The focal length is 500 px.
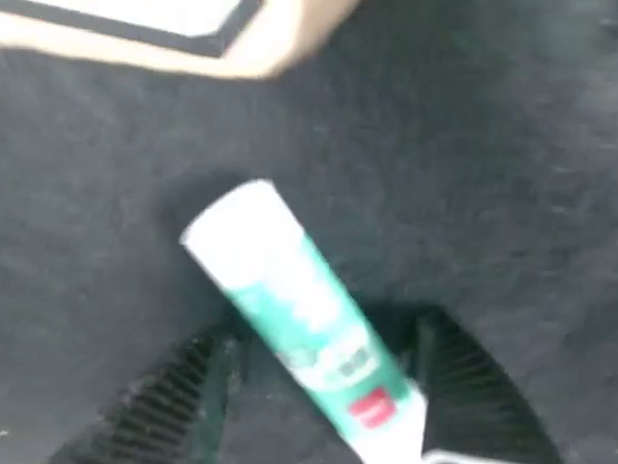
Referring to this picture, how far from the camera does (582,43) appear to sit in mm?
89

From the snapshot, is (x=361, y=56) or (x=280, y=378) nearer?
(x=361, y=56)

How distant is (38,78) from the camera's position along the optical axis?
9.3 centimetres

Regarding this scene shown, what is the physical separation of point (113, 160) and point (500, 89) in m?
0.075

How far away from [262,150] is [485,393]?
62 mm

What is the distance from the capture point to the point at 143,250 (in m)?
0.109

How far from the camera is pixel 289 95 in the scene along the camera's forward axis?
0.308 ft

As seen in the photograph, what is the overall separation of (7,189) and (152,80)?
40mm

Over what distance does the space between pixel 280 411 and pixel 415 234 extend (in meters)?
0.061

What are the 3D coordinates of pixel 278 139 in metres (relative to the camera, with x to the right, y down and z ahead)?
(-0.006, -0.018, 0.098)

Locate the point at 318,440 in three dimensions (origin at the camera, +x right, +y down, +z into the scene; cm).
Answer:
(0.3, 5.7, 13.6)

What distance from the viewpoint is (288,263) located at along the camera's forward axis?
0.100 meters

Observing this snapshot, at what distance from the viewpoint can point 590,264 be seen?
10.9 cm

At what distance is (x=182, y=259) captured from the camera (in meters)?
0.110

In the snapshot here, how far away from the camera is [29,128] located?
0.320 ft

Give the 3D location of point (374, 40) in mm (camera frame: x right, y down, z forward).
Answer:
(11, -34, 90)

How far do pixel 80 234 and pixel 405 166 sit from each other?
0.070m

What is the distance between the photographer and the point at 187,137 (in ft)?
0.321

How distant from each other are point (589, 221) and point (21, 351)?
0.434 feet
